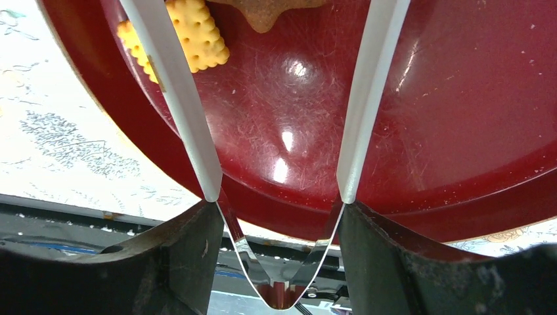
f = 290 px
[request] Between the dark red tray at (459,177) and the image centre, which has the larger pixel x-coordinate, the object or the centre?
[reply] The object
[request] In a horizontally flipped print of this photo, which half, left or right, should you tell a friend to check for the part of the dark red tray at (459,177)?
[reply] Left
